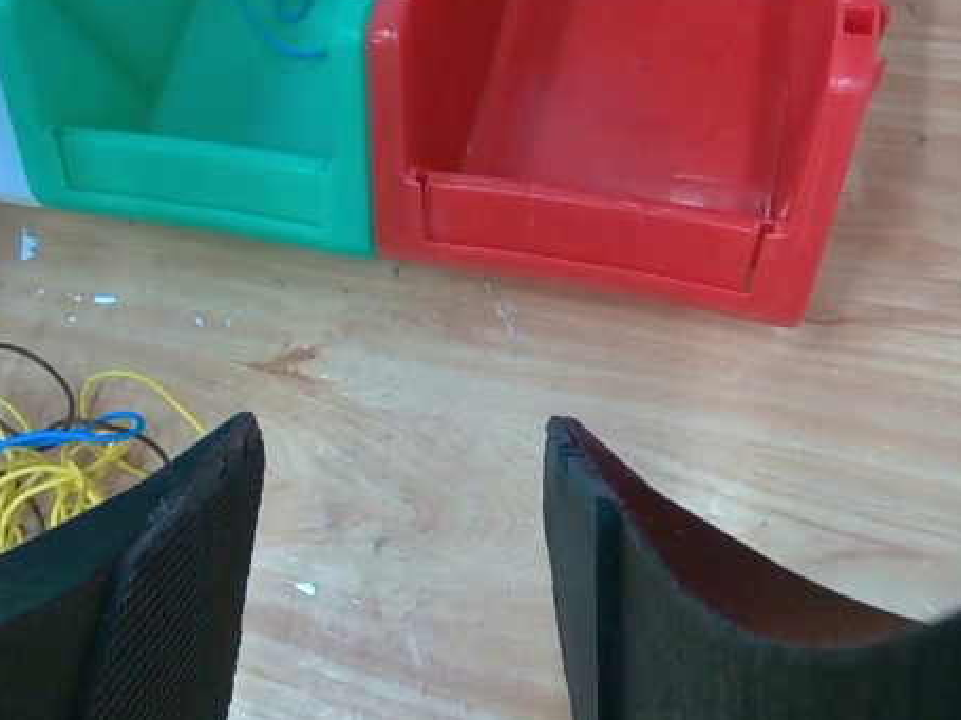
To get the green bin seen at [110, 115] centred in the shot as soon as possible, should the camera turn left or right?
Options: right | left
left
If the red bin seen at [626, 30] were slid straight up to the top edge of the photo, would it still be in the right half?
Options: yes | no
yes
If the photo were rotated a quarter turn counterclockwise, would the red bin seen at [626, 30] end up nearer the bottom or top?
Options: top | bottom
top
